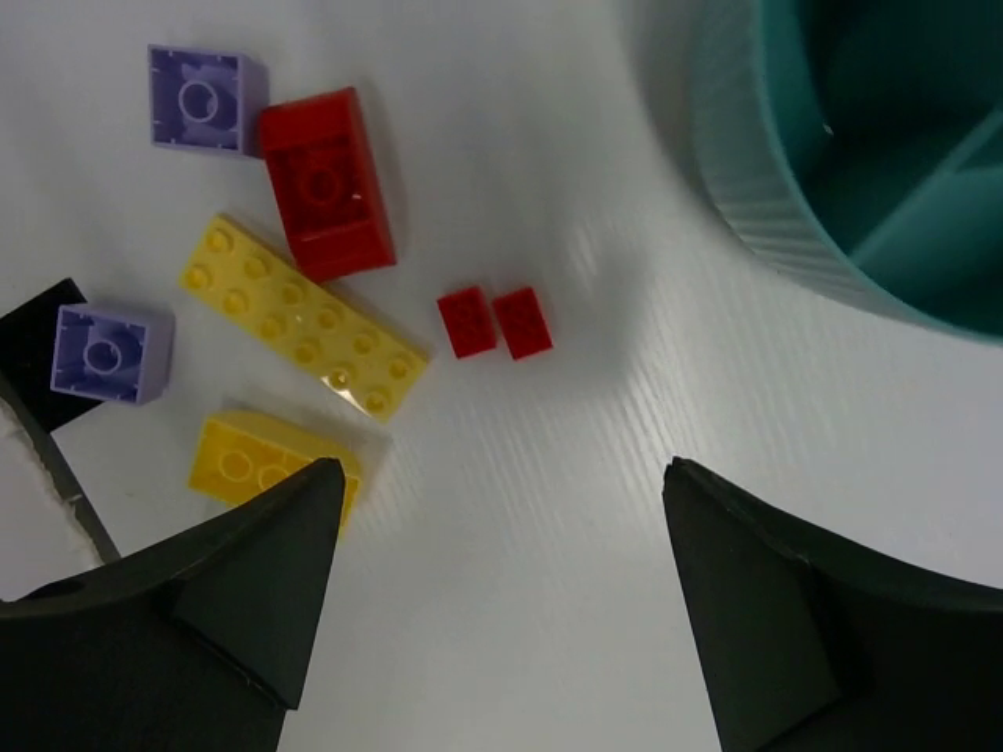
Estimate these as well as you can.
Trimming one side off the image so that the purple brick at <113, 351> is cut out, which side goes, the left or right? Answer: left
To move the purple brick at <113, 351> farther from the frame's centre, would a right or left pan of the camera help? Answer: right
